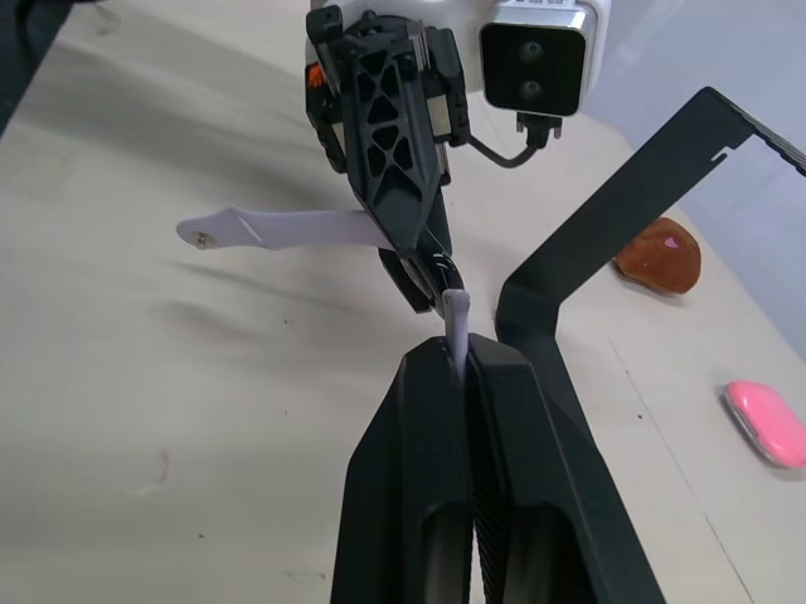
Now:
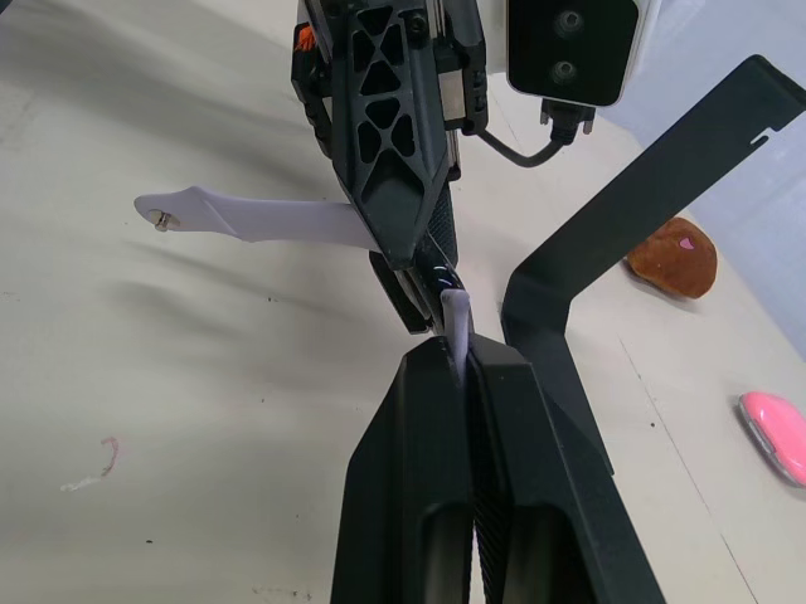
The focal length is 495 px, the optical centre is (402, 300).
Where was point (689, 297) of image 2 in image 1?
[676, 293]
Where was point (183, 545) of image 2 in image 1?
[228, 538]
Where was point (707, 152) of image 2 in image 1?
[674, 169]
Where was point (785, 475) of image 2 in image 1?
[767, 457]
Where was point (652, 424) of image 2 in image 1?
[640, 416]
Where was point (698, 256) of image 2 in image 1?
[682, 253]
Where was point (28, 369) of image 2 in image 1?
[89, 395]
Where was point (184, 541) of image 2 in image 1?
[229, 535]
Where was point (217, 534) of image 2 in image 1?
[255, 528]
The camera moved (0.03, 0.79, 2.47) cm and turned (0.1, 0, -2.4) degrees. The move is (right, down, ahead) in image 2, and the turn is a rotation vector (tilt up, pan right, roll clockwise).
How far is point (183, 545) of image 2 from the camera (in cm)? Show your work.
In image 1: (228, 538)
Lens distortion: small
With the camera's turn undone = (228, 538) rotated by (-0.1, 0, 2.4) degrees = (218, 532)
Disparity in x = 218 - 183 = 35 px
Pixels from centre = 218 - 402 = -184 px
Depth = (focal length * move right - pixels from centre * move ahead) / disparity = (495 * 0.03 - (-184) * 2.47) / 35 = (14.85 - (-454.48)) / 35 = 469.33 / 35 = 13.4 cm
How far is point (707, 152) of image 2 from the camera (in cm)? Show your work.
In image 1: (674, 169)
Lens distortion: small
With the camera's turn undone = (674, 169) rotated by (-0.1, 0, 2.4) degrees = (679, 181)
Disparity in y = 181 - 152 = 29 px
Pixels from centre = 181 - 300 = -119 px
Depth = (focal length * move down - pixels from centre * move ahead) / disparity = (495 * 0.79 - (-119) * 2.47) / 29 = (391.05 - (-293.93)) / 29 = 684.98 / 29 = 23.6 cm
